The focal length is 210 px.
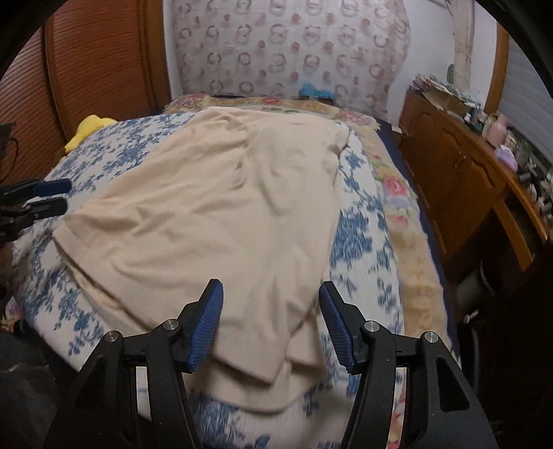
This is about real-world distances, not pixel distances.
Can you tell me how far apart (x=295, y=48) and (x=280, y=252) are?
2106mm

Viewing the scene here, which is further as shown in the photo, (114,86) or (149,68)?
(149,68)

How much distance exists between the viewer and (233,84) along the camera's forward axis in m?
1.775

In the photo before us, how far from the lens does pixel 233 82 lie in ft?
5.779

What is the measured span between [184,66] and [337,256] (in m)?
2.490

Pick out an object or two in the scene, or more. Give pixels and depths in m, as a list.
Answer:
- bed (359,235): 0.185 m

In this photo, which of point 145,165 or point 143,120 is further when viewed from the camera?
point 143,120

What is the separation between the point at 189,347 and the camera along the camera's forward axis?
0.065 m

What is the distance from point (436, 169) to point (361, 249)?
1.456 metres

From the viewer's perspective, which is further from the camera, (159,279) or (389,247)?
(389,247)

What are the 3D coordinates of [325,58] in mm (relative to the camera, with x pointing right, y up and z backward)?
(497, 1560, -1432)

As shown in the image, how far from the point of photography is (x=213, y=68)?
5.419 feet

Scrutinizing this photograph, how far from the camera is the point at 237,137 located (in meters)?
0.256

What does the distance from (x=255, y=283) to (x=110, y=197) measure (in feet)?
0.619

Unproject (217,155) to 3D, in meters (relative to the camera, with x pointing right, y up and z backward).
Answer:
(-0.064, 0.087, -0.236)

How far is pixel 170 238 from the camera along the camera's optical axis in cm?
15.7

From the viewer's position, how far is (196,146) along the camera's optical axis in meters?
0.238

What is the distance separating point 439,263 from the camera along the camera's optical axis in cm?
48.3
